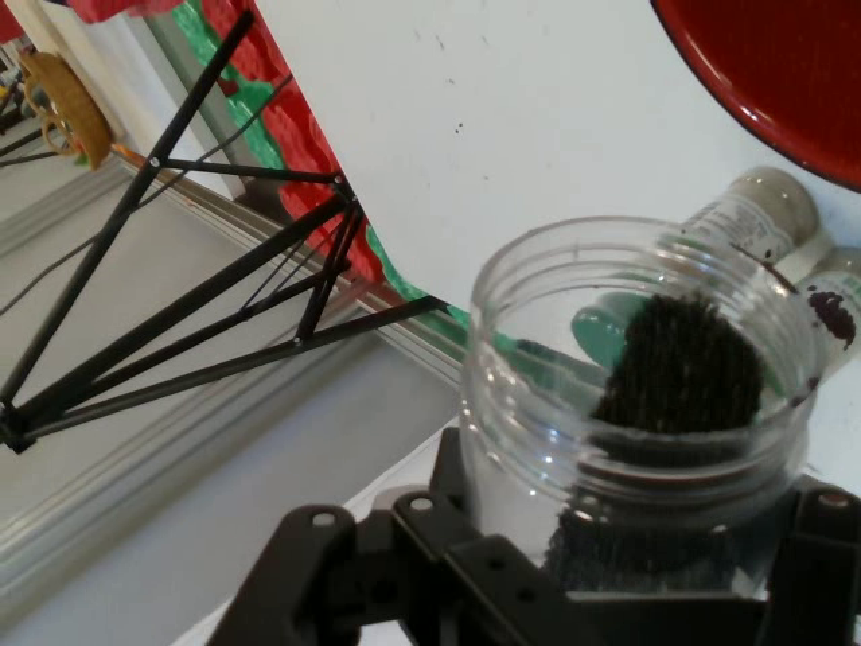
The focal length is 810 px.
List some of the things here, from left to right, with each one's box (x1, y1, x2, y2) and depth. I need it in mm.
black tripod: [0, 12, 441, 452], 828 mm
wicker basket: [20, 52, 112, 170], 1780 mm
small paint bottle: [570, 167, 819, 369], 319 mm
red plate: [652, 0, 861, 192], 238 mm

